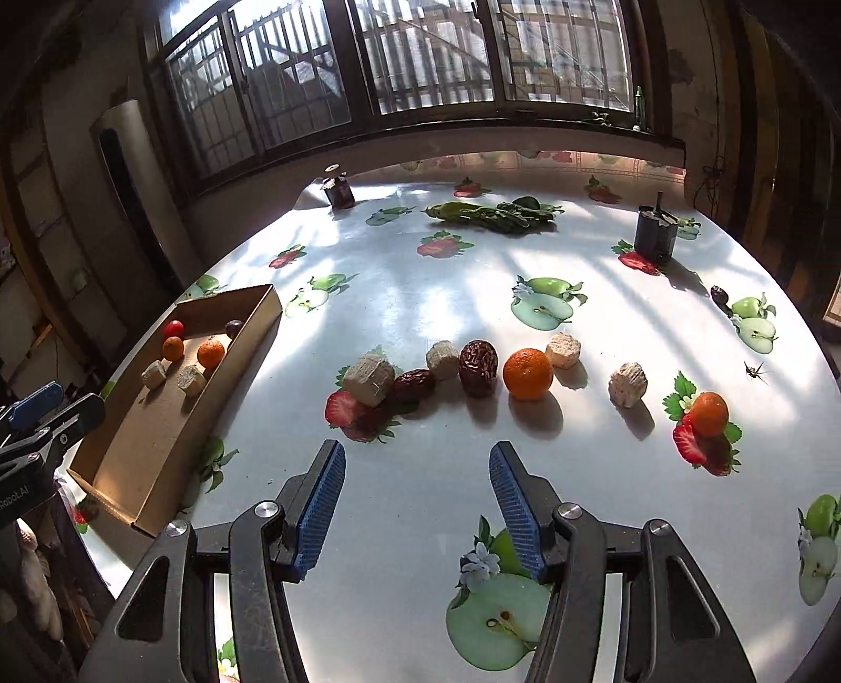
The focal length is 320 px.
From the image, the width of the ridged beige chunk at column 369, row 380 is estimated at 3.1 centimeters.
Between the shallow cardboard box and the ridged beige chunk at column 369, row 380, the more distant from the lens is the shallow cardboard box.
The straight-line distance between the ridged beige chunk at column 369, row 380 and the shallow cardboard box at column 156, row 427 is 25.7 centimeters.
